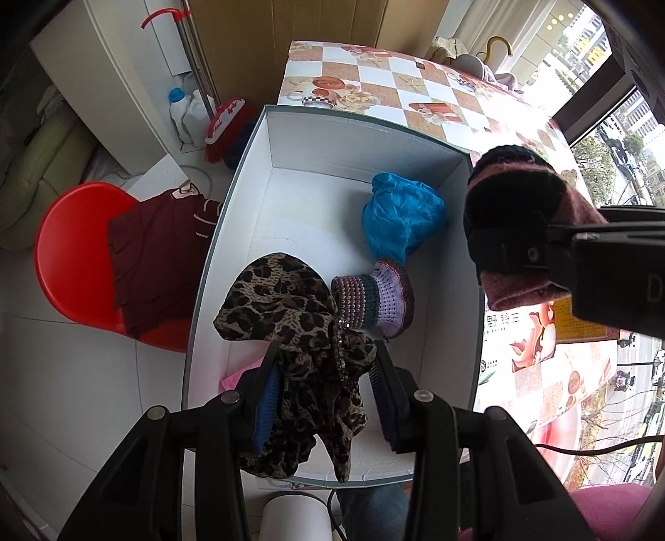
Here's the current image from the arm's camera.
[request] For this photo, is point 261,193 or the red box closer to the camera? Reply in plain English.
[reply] I don't see the red box anywhere in the frame.
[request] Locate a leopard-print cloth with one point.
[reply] 291,316
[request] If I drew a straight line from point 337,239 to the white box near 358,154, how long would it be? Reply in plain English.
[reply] Close to 0.09m.
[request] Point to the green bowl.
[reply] This photo doesn't show any green bowl.
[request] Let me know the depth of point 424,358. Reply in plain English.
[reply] Its depth is about 0.25m.
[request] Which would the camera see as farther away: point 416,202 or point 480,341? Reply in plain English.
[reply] That's point 416,202.
